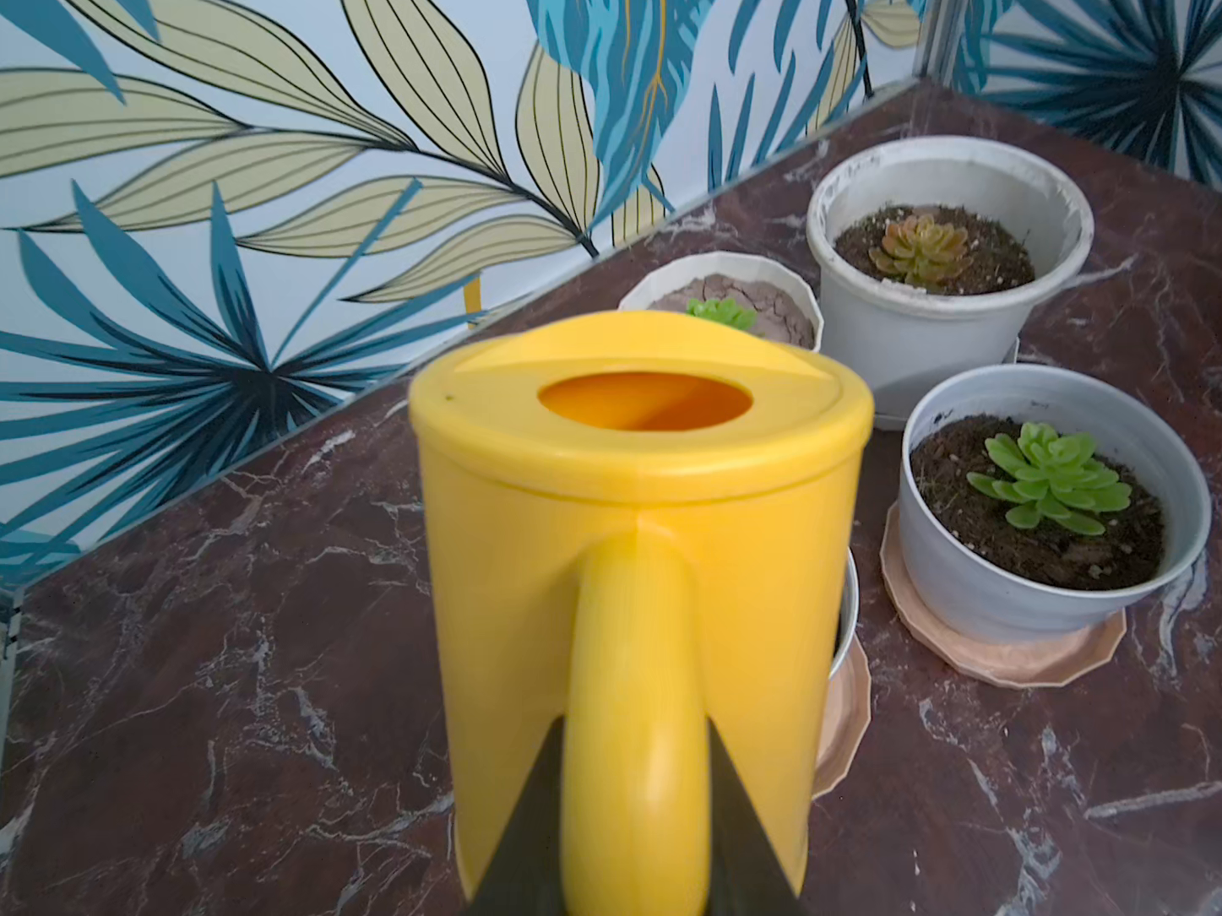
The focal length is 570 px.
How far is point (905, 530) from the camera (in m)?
0.323
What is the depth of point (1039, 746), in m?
0.321
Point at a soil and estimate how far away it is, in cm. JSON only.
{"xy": [1055, 556], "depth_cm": 28.9}
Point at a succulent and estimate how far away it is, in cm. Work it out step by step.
Pixel: (1066, 486)
Endpoints: (1008, 521), (1092, 439)
Apparent size = sqrt((1092 - 1008)^2 + (521 - 439)^2) = 117 px
Real size: about 5.9 cm
Depth = focal length * real size / apparent size = 570 * 5.9 / 117 = 28.7 cm
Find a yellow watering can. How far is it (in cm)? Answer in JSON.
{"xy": [643, 447], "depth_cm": 8.3}
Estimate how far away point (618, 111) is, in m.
0.586
